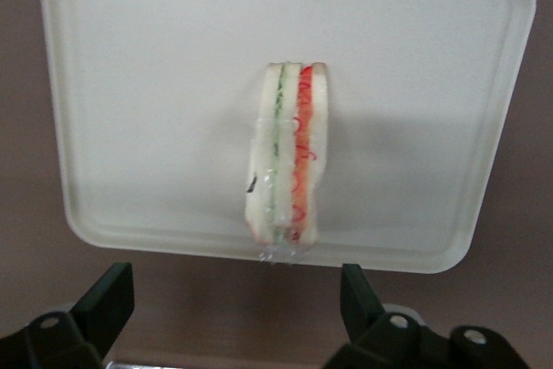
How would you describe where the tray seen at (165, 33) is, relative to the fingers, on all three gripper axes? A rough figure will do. 69 mm left; 128 mm up; 147 mm forward.
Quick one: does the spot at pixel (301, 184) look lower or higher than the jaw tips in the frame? Higher.
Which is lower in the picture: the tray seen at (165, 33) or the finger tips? The finger tips.
